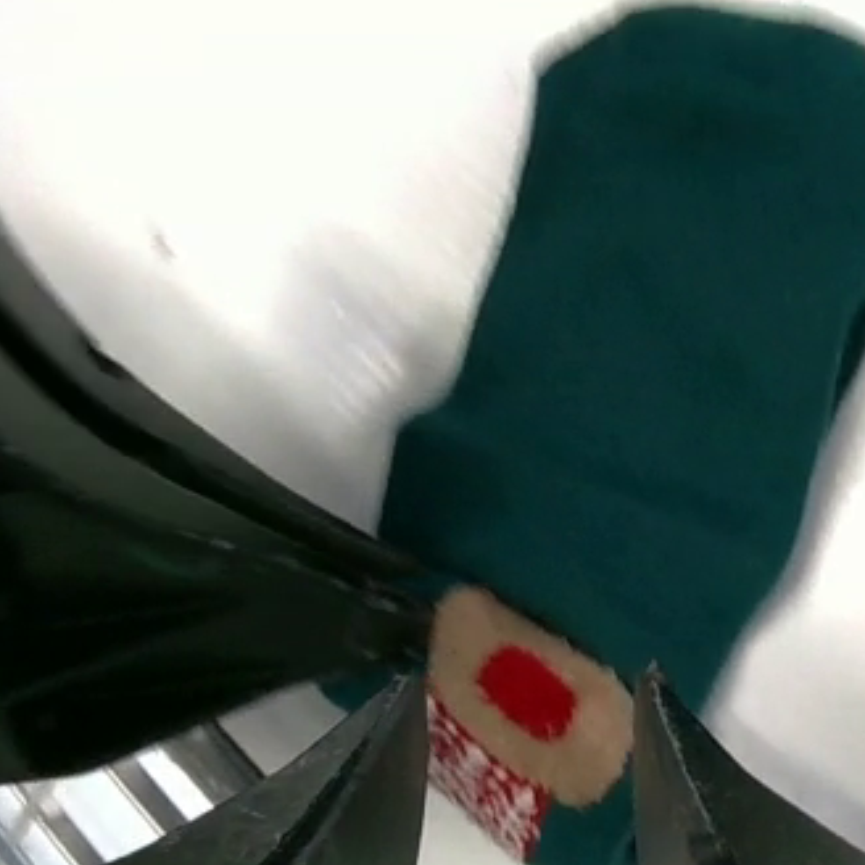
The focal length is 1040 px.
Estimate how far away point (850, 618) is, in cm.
20.3
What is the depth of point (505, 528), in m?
0.217
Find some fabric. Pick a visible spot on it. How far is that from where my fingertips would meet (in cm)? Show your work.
Where the fingertips would meet: pixel (524, 706), depth ≈ 14.9 cm
Fabric: pixel (726, 212), depth ≈ 20.4 cm
Ahead = object depth − fingertip depth = 20.4 − 14.9 = 5.5 cm
Right of the fingertips ≈ 3.8 cm
Down from the fingertips ≈ -9.1 cm
Straight-line distance = √(ahead² + right² + down²) = √(5.5² + 3.8² + (-9.1)²) = 11.3 cm
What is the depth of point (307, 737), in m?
0.255
